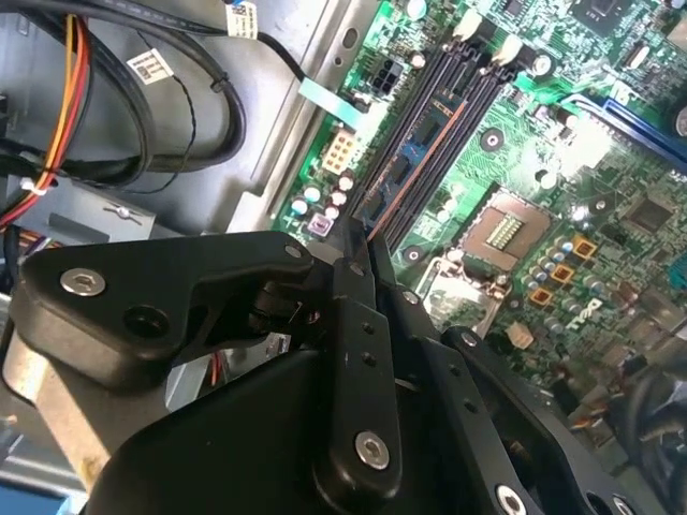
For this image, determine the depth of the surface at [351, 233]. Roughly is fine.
0.15 meters
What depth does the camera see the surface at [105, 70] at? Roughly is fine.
0.17 meters
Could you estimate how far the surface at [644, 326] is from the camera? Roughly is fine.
0.26 meters
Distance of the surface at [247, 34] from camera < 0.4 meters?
yes
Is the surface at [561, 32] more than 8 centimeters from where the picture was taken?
yes
